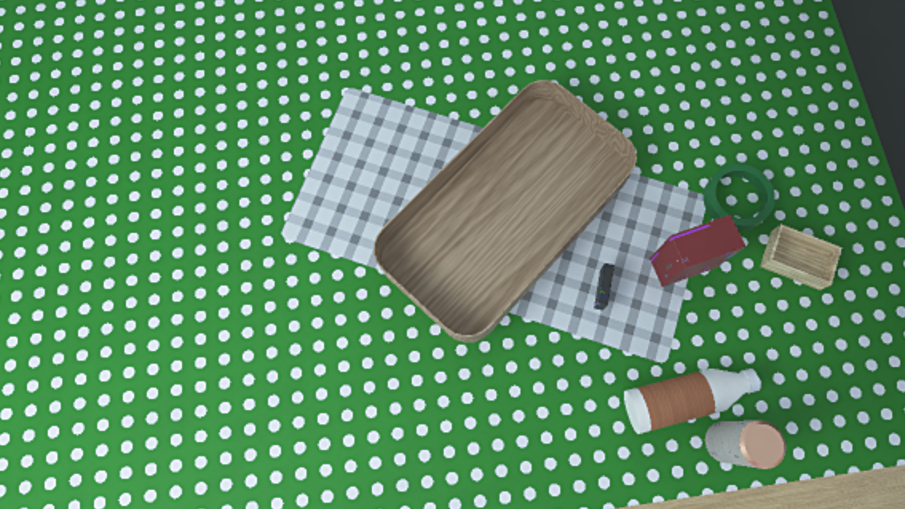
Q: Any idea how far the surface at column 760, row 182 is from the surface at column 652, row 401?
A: 0.373 m
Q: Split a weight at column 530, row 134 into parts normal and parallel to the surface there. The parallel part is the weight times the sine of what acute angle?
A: 0°
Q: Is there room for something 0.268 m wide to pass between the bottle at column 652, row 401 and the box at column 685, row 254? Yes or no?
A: no
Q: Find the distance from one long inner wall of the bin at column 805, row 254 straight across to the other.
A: 0.052 m
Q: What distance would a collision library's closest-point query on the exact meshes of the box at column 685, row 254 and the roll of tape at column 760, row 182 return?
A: 0.036 m
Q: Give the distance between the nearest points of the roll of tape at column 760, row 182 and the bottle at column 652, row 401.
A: 0.205 m
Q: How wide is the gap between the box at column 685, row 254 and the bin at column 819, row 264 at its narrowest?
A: 0.066 m
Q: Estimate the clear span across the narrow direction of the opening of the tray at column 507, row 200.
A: 0.201 m
